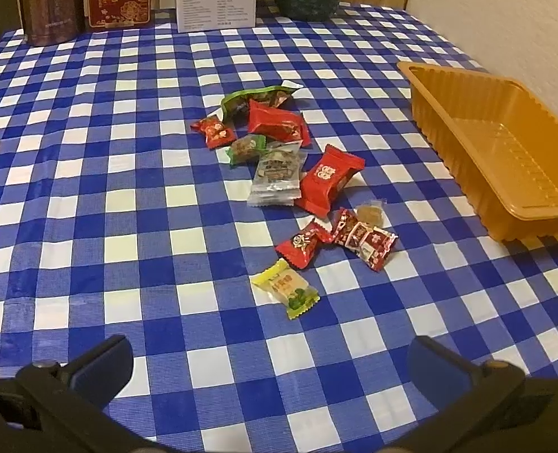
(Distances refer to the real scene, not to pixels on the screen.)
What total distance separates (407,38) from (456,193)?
452 mm

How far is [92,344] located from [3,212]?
0.171 meters

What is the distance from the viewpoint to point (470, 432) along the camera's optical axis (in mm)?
64

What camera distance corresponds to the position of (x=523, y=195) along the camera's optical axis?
42.6cm

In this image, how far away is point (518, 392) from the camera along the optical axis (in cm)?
7.6

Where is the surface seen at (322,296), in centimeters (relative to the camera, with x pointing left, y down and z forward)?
(-3.3, 5.2, 30.9)

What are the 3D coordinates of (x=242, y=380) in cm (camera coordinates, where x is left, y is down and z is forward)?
(2.3, 9.9, 25.6)

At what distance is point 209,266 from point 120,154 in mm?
170

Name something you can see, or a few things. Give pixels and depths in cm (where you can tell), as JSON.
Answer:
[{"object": "green pack", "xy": [243, 97], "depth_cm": 43.9}, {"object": "empty orange tray", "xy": [525, 163], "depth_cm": 47.2}, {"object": "blue-checked tablecloth", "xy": [69, 196], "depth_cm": 34.9}, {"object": "yellow candy", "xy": [284, 288], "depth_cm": 29.9}, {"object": "clear packet", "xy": [278, 174]}]

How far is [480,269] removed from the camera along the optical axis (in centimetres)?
34.1

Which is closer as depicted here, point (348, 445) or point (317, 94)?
point (348, 445)

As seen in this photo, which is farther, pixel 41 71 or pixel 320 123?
pixel 41 71

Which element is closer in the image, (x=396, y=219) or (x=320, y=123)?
(x=396, y=219)

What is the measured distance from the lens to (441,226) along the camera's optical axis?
373 mm

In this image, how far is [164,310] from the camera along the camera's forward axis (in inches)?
11.22

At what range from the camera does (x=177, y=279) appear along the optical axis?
0.305m

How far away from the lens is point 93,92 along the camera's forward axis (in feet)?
1.560
